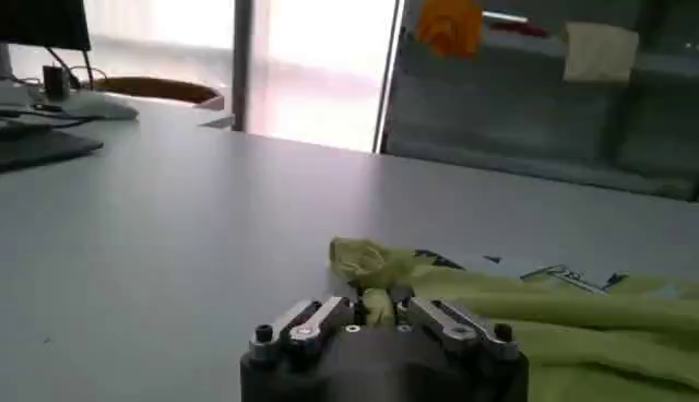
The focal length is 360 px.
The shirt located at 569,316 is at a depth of 0.217 meters.
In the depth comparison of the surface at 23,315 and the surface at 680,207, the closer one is the surface at 23,315.
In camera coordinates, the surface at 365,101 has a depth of 1.681 meters.
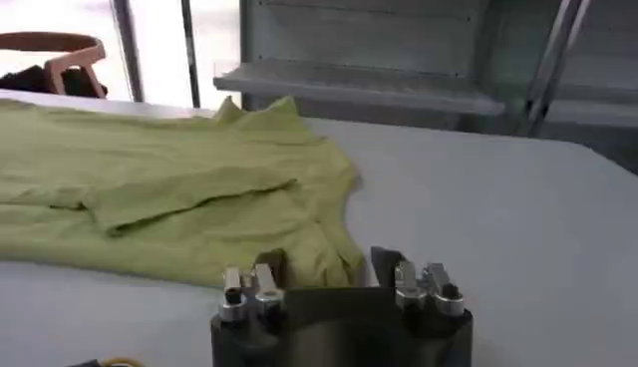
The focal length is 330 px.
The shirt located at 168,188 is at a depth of 0.295 meters.
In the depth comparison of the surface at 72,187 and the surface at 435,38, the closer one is the surface at 72,187.
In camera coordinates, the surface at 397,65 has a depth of 1.317 meters.
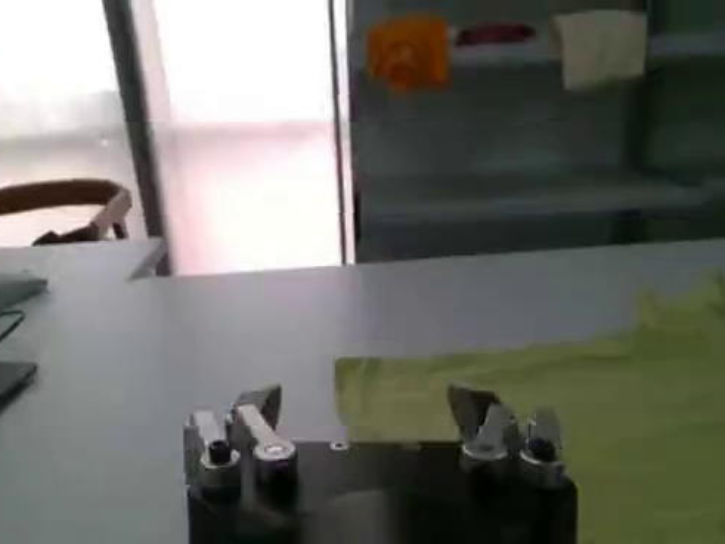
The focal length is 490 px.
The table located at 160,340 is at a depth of 0.500 meters.
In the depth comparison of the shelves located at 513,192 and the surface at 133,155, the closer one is the shelves located at 513,192.
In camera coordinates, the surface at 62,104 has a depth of 1.638 meters.
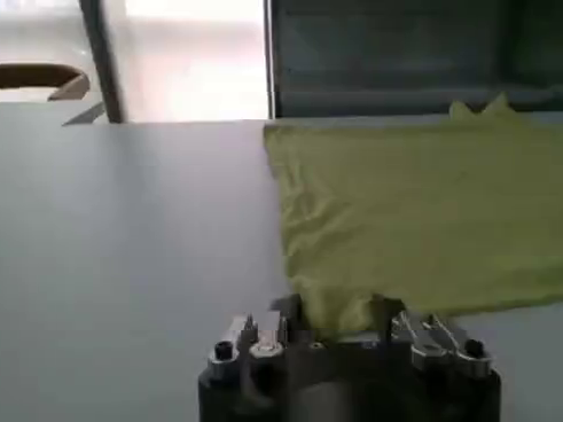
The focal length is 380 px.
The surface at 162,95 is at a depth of 1.715 meters.
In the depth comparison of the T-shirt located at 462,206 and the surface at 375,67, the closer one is the T-shirt located at 462,206.
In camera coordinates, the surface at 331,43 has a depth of 1.425 meters.
